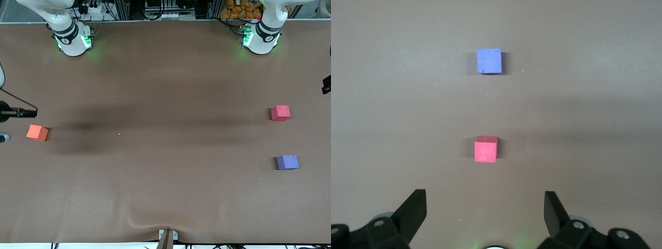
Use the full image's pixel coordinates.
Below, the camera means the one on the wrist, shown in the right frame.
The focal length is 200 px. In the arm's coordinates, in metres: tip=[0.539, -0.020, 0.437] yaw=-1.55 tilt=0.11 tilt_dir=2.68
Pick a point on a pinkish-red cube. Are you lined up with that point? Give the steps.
Pinkish-red cube: at (485, 149)
Going straight down, the gripper lands at: (502, 120)
Gap right in the picture ≈ -0.046 m
Gap up in the picture ≈ -0.074 m
Picture right, in the arm's axes = (cos(yaw), sin(yaw)) = (cos(-1.55), sin(-1.55)) = (0.021, -1.000)
Picture up, in the arm's axes = (-sin(yaw), cos(yaw)) = (1.000, 0.021)
Move = gap right × picture right + gap up × picture up = -0.046 × (0.021, -1.000) + (-0.074) × (1.000, 0.021) = (-0.075, 0.044) m
New position = tip + move = (0.539, -0.020) + (-0.075, 0.044) = (0.464, 0.024) m
Length of the move = √((-0.075)² + 0.044²) = 0.087 m
Lined up (within 0.02 m)? 0.087 ≥ 0.02, so no
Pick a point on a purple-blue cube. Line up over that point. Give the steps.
Purple-blue cube: at (489, 61)
Going straight down, the gripper lands at: (502, 120)
Gap right in the picture ≈ -0.028 m
Gap up in the picture ≈ 0.160 m
Picture right, in the arm's axes = (cos(yaw), sin(yaw)) = (cos(-1.55), sin(-1.55)) = (0.021, -1.000)
Picture up, in the arm's axes = (-sin(yaw), cos(yaw)) = (1.000, 0.021)
Move = gap right × picture right + gap up × picture up = -0.028 × (0.021, -1.000) + 0.160 × (1.000, 0.021) = (0.159, 0.031) m
New position = tip + move = (0.539, -0.020) + (0.159, 0.031) = (0.698, 0.011) m
Length of the move = √(0.159² + 0.031²) = 0.162 m
Lined up to begin with (within 0.02 m)? 0.162 ≥ 0.02, so no
